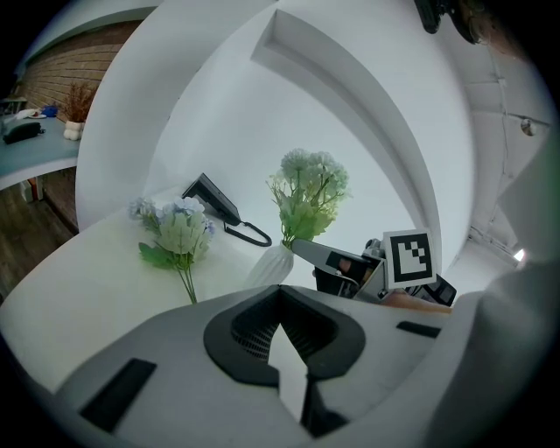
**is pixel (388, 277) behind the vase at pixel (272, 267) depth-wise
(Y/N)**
N.

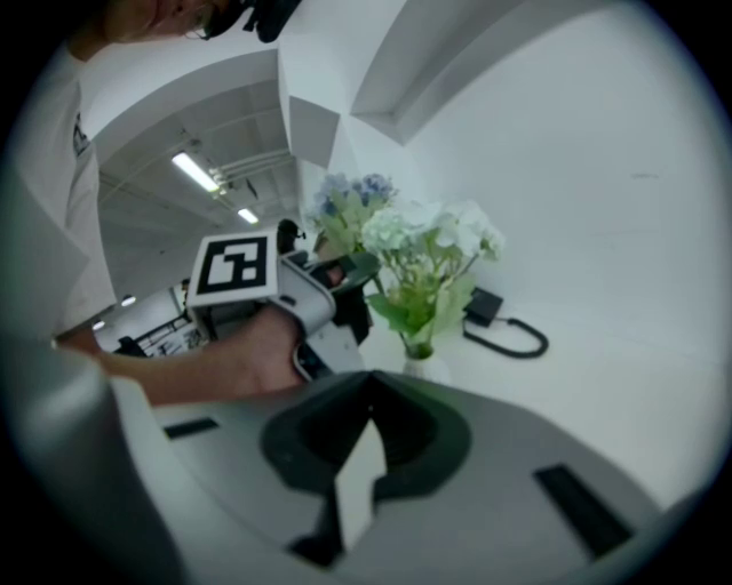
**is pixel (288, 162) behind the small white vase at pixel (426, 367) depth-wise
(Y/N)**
Y.

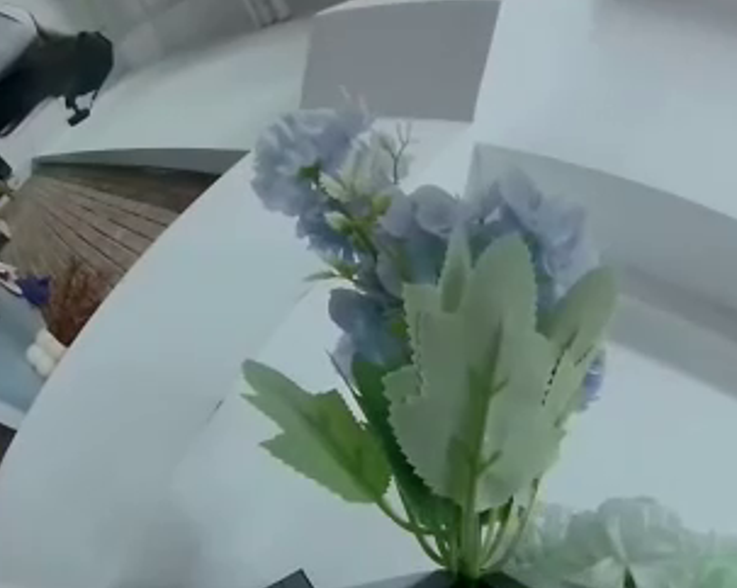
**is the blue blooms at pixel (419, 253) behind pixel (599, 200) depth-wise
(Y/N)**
N.

